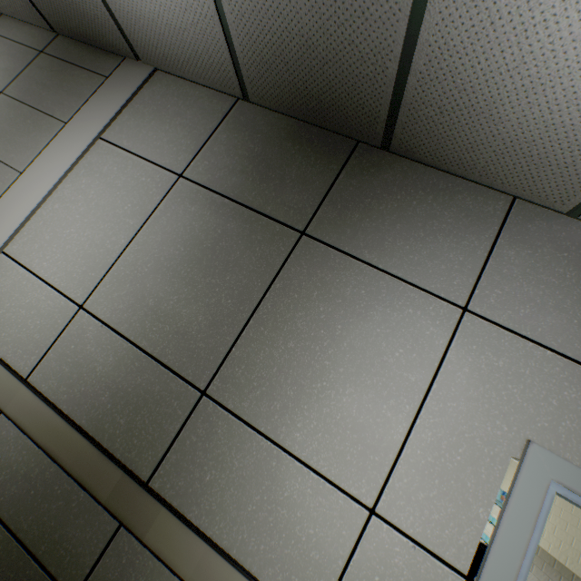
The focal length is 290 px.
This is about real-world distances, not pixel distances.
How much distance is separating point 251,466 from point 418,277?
4.00ft

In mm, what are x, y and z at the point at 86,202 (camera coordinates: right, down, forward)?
(-1349, -580, 1923)

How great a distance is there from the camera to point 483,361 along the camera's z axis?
134 centimetres

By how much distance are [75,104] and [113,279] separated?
1.55 metres

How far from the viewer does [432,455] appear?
4.13ft

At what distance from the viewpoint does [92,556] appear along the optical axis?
131 cm

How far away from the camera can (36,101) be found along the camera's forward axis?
228 cm

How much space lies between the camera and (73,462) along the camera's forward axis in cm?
139

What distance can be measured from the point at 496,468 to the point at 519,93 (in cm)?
152

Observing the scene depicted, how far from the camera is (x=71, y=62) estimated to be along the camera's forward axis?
2.37m

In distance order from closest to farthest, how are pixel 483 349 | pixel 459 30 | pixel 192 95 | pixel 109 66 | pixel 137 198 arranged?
pixel 459 30
pixel 483 349
pixel 137 198
pixel 192 95
pixel 109 66

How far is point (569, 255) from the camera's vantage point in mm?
1433

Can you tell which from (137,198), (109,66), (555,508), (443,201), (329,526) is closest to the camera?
(329,526)

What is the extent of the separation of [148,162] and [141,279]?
84cm

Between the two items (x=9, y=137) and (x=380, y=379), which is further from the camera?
(x=9, y=137)

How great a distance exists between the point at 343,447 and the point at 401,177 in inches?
57.7

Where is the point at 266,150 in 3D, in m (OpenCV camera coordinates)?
(-0.15, -0.90, 1.86)

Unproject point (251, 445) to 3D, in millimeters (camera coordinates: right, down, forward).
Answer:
(-181, 726, 1362)

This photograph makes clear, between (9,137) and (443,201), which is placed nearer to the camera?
(443,201)

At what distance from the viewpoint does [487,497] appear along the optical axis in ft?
3.91

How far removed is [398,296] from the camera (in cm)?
148

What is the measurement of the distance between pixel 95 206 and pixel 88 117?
767mm
